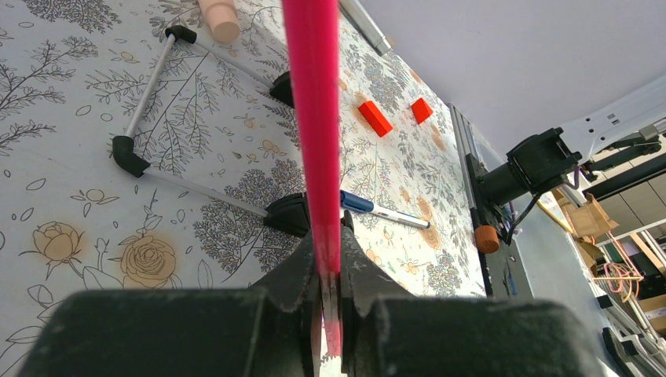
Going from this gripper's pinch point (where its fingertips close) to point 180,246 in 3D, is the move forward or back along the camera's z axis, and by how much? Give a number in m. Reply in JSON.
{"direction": "forward", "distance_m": 0.042}

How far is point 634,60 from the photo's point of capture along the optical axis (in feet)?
2.361

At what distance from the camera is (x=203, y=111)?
25.8 cm

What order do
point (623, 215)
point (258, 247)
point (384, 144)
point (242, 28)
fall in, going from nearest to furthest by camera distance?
point (258, 247) < point (242, 28) < point (384, 144) < point (623, 215)

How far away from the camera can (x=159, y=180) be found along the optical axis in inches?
8.02

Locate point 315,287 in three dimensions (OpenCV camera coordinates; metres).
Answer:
(-0.005, 0.024, 0.084)

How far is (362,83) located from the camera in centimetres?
50.8

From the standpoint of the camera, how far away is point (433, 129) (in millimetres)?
624

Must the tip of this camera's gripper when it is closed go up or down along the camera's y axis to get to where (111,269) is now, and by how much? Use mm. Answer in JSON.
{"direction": "down", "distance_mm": 19}

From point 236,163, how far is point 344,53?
0.343 meters

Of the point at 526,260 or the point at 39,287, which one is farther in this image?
the point at 526,260

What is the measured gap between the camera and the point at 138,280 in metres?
0.168

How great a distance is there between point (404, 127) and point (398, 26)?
32.8 cm

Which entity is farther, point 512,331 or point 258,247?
point 258,247

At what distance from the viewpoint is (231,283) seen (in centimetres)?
20.0

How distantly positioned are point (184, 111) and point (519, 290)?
497 mm

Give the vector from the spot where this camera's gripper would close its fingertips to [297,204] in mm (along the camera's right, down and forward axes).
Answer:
(-25, -10, 93)

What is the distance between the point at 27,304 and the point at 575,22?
3.014 feet

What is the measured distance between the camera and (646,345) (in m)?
0.711

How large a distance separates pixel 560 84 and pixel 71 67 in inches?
35.63

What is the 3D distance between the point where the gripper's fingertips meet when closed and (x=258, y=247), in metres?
0.094

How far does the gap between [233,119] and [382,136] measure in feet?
0.750

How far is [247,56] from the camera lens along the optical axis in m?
0.336

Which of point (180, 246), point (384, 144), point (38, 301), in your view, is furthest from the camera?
point (384, 144)

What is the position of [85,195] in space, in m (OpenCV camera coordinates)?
(-0.128, 0.002, 0.171)

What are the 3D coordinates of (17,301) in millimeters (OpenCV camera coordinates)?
(-128, 44, 135)

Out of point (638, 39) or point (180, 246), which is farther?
point (638, 39)
